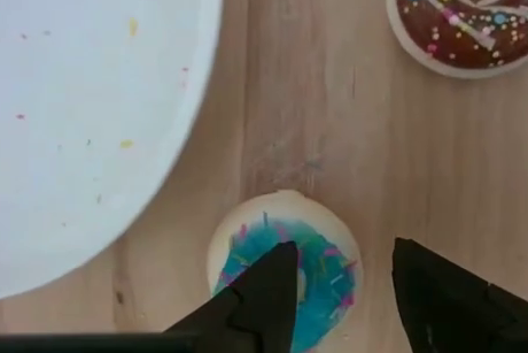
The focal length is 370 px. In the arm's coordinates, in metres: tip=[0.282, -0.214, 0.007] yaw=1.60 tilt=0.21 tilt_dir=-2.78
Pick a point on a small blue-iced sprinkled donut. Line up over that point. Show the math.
Small blue-iced sprinkled donut: pixel (327, 276)
Going straight down, the gripper lands at: (341, 246)
Error right in the picture ≈ -0.004 m
Error up in the picture ≈ -0.008 m
Picture right, in the arm's axes = (cos(yaw), sin(yaw)) = (cos(1.60), sin(1.60)) = (-0.029, 1.000)
Picture up, in the arm's axes = (-sin(yaw), cos(yaw)) = (-1.000, -0.029)
Move = error right × picture right + error up × picture up = -0.004 × (-0.029, 1.000) + (-0.008) × (-1.000, -0.029) = (0.008, -0.004) m
New position = tip + move = (0.282, -0.214) + (0.008, -0.004) = (0.290, -0.218) m
Distance to move = √(0.008² + (-0.004)²) = 0.009 m
Lined up before moving (within 0.02 m)? 0.009 < 0.02, so yes
